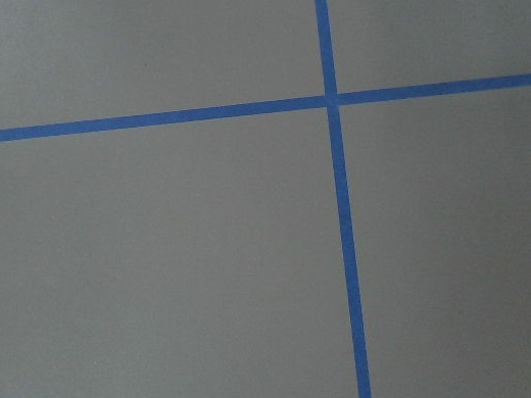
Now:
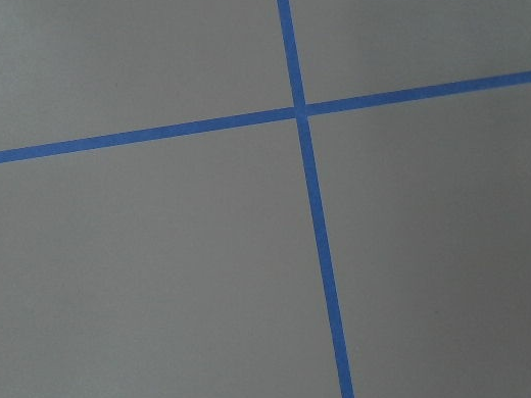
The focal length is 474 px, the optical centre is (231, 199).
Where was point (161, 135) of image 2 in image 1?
[189, 118]
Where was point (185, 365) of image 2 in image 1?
[202, 352]
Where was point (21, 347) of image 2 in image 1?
[39, 324]
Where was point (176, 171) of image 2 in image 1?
[201, 156]
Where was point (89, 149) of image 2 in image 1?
[115, 129]
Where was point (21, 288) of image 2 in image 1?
[41, 265]
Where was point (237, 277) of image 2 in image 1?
[258, 265]
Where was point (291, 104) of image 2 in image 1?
[322, 93]
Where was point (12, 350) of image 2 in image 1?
[30, 327]
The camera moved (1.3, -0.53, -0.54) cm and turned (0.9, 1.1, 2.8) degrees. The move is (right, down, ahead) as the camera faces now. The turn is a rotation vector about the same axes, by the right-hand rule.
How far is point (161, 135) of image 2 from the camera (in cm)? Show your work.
In image 1: (189, 118)
Lens distortion: small
Corrected for the turn = (189, 118) rotated by (-0.9, -1.1, -2.8) degrees = (176, 128)
Shift in x = 176 − 161 = 15 px
Pixels from centre = 176 − 231 = -55 px
Depth = (focal length × move right − pixels from centre × move ahead) / shift = (474 × 1.3 − (-55) × (-0.54)) / 15 = (616.2 − 29.7) / 15 = 586.5 / 15 = 39.1 cm
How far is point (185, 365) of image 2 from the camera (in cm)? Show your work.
In image 1: (202, 352)
Lens distortion: small
Corrected for the turn = (202, 352) rotated by (-0.9, -1.1, -2.8) degrees = (200, 362)
Shift in x = 200 − 185 = 15 px
Pixels from centre = 200 − 231 = -31 px
Depth = (focal length × move right − pixels from centre × move ahead) / shift = (474 × 1.3 − (-31) × (-0.54)) / 15 = (616.2 − 16.74) / 15 = 599.46 / 15 = 40.0 cm
